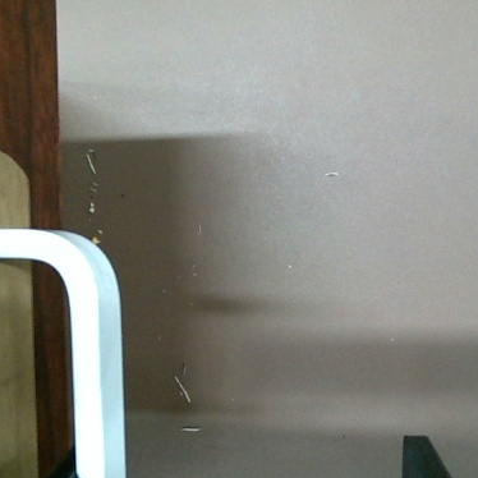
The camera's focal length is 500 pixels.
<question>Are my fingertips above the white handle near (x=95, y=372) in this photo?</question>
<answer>no</answer>
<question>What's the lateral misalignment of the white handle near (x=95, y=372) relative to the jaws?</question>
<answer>0.036 m to the left</answer>
